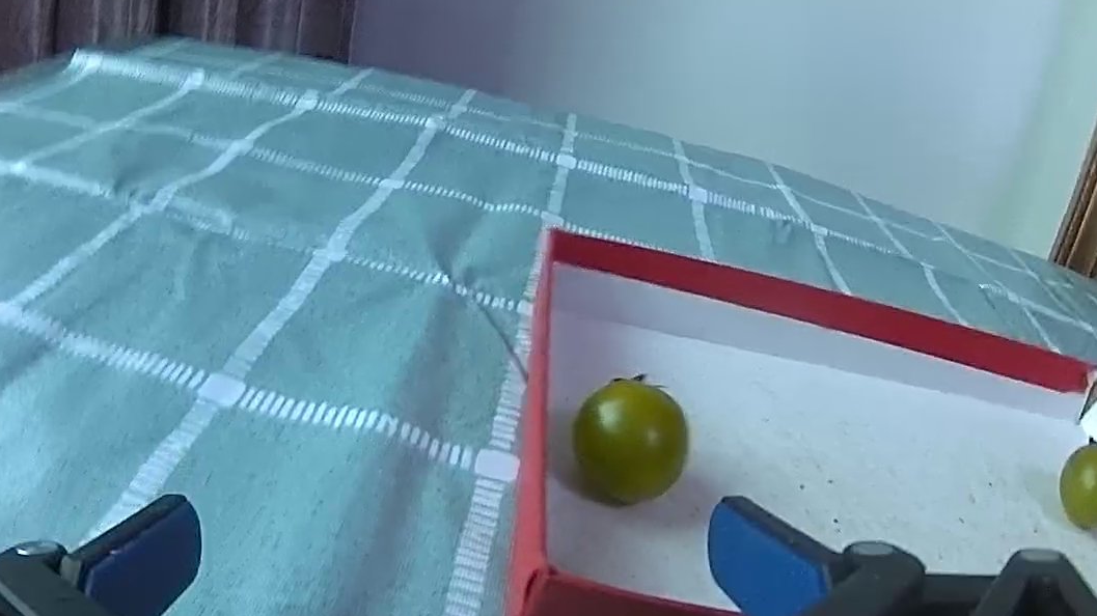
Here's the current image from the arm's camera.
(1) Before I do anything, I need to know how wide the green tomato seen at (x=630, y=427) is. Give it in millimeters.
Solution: 33mm
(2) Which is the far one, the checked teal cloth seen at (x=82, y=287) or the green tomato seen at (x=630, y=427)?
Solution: The checked teal cloth
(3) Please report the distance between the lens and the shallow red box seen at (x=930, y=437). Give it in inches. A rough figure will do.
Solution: 11in
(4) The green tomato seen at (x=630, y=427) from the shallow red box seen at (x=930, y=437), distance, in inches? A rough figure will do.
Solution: 7in
